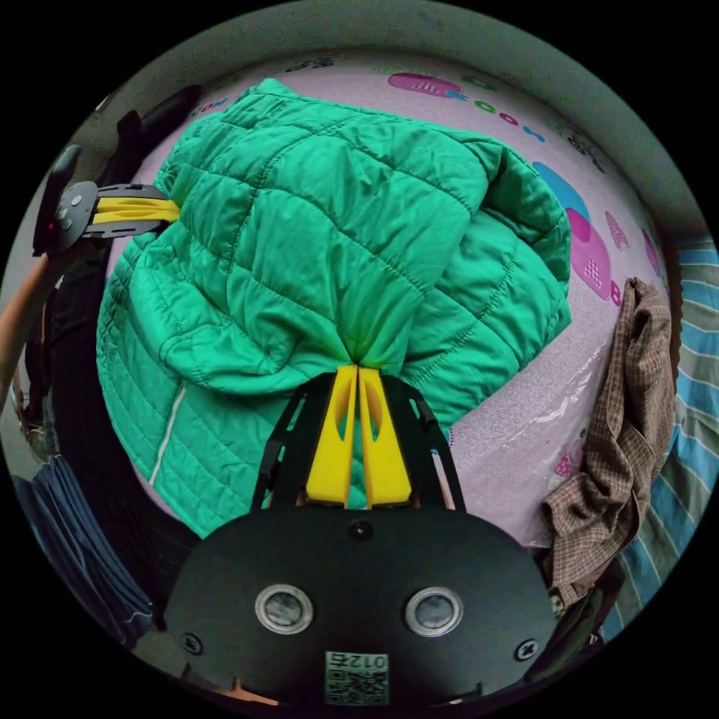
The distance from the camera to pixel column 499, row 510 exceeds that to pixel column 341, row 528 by 16.6cm.
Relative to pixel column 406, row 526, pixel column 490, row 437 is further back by 16.5cm.
